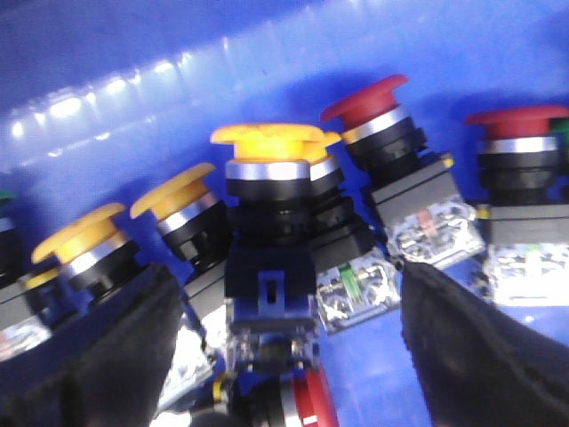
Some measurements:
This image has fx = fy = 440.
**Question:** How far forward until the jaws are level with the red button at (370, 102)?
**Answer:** 2.3 in.

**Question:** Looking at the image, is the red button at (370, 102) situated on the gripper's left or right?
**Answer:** Right.

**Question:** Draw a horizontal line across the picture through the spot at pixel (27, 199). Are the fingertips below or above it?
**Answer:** Below.

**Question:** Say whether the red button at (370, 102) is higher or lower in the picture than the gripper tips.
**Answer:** Higher.

